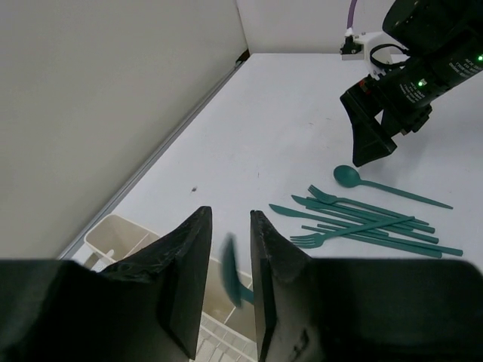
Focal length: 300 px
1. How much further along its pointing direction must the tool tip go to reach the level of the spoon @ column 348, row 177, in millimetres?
243 millimetres
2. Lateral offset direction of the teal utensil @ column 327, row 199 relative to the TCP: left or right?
right
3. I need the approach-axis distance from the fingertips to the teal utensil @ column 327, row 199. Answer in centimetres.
20.7 centimetres
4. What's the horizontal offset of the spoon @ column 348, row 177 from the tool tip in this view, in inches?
7.2 inches right
